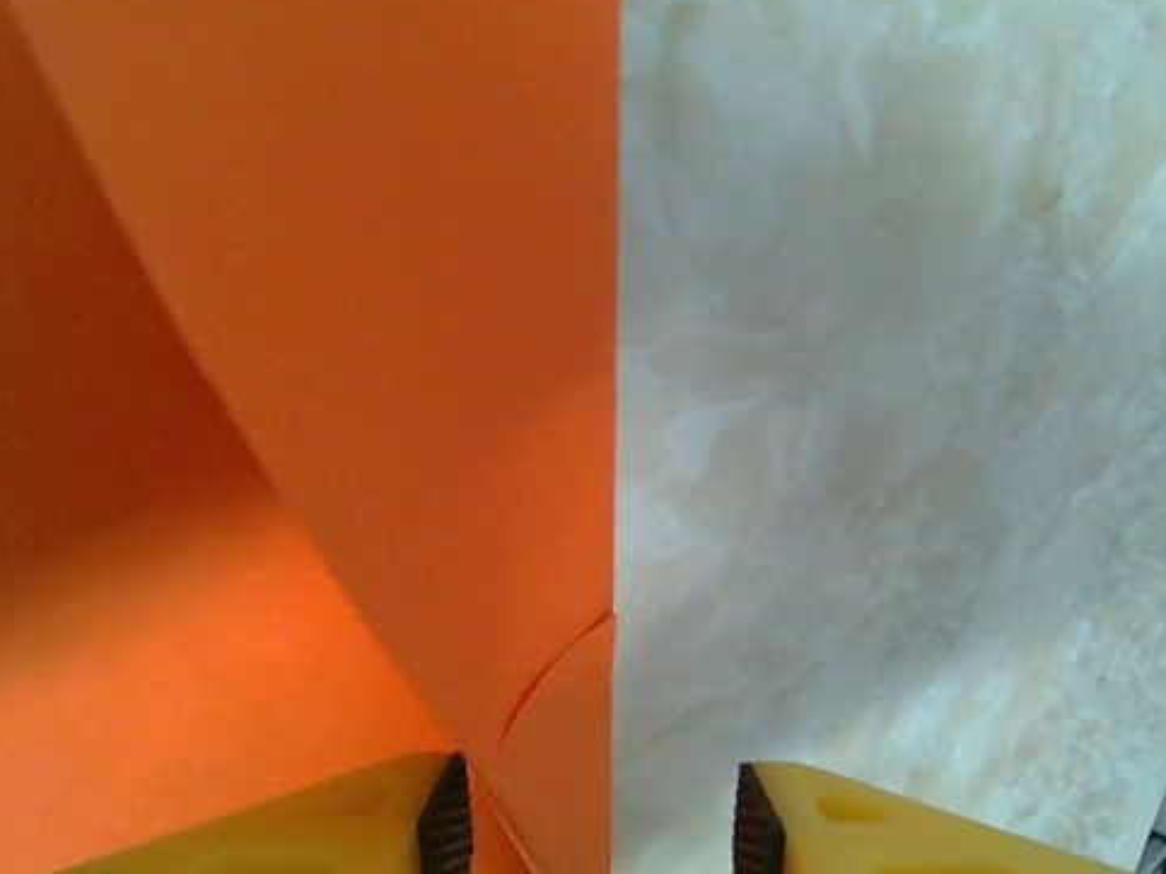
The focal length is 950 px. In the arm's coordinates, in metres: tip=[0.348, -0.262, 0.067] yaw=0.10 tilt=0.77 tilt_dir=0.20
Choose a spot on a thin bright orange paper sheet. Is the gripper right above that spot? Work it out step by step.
Thin bright orange paper sheet: pixel (230, 206)
Going straight down, the gripper lands at: (350, 612)
Offset right in the picture: about -0.009 m
Offset up in the picture: about 0.054 m
Picture right, in the arm's axes = (cos(yaw), sin(yaw)) = (cos(0.10), sin(0.10)) = (0.995, 0.100)
Picture up, in the arm's axes = (-sin(yaw), cos(yaw)) = (-0.100, 0.995)
Move = offset right * picture right + offset up * picture up = -0.009 * (0.995, 0.100) + 0.054 * (-0.100, 0.995) = (-0.014, 0.053) m
Goal = tip + move = (0.348, -0.262) + (-0.014, 0.053) = (0.334, -0.209) m
Length of the move = sqrt((-0.014)^2 + 0.053^2) = 0.055 m
Lined up (within 0.02 m)? 0.055 >= 0.02, so no
